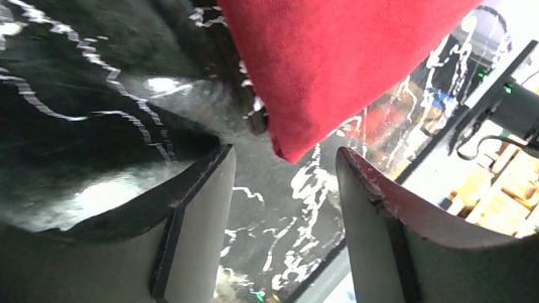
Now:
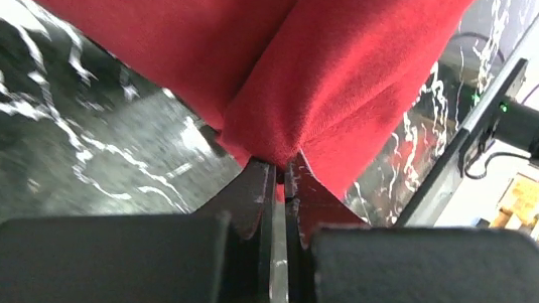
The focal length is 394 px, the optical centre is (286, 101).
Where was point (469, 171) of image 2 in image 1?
[461, 150]
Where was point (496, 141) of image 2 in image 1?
[491, 123]
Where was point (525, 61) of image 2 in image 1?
[535, 44]
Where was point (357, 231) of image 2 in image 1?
on the gripper
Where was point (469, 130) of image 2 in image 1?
[470, 107]
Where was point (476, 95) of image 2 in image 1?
[487, 70]
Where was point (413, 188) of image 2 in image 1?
[408, 161]
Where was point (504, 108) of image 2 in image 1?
[508, 89]
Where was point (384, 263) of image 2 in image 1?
on the gripper
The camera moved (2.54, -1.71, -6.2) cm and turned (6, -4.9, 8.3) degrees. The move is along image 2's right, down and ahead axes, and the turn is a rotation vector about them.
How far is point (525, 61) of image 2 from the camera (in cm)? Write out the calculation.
Match in image 1: (535, 44)
Lens distortion: small
With the camera's turn undone = (535, 44) rotated by (-6, 4.9, -8.3) degrees = (572, 44)
Shift in x = 572 - 525 = 47 px
Pixels from centre = 572 - 286 = 286 px
Depth = (focal length × move right - pixels from centre × move ahead) / shift = (394 × 2.54 - 286 × (-6.2)) / 47 = (1000.76 - (-1773.2)) / 47 = 2773.96 / 47 = 59.0 cm
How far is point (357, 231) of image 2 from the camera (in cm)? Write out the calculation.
Match in image 1: it moves with the camera, so can't triangulate
Estimated depth ≈ 3.3 cm
